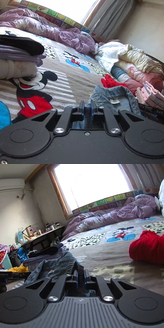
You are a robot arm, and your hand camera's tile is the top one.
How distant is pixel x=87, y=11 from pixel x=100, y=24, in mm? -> roughly 367 mm
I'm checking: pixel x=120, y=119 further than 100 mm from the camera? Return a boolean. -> False
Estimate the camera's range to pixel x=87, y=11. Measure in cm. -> 143.9 cm or so.
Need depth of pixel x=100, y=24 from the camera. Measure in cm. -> Around 155.5 cm.
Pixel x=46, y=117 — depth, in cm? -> 8.2 cm, roughly.
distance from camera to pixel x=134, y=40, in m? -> Around 1.500 m.
